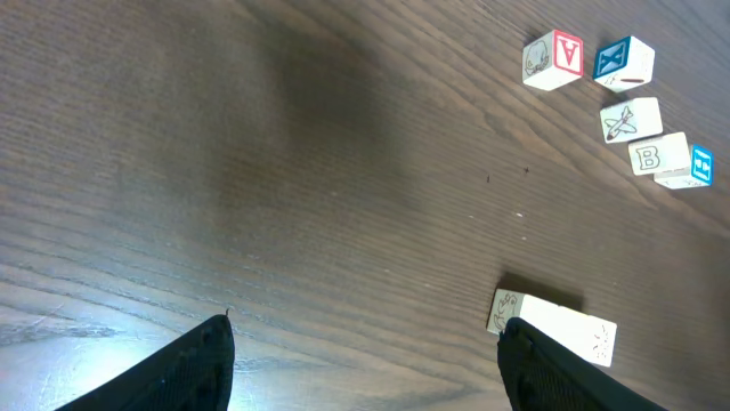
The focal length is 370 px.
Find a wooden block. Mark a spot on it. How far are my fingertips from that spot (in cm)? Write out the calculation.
Where the fingertips would meet: at (363, 337), depth ~ 9.5 cm
Wooden block: at (632, 118), depth ~ 29.8 cm
Forward = object depth - fingertip depth = 29.8 - 9.5 = 20.3 cm
Right of the fingertips ~ 21.6 cm
Down from the fingertips ~ -10.5 cm
Distance = sqrt(forward**2 + right**2 + down**2) = sqrt(20.3**2 + 21.6**2 + (-10.5)**2) = 31.4 cm
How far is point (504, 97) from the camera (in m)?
0.281
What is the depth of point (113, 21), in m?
0.188
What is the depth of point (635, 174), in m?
0.331
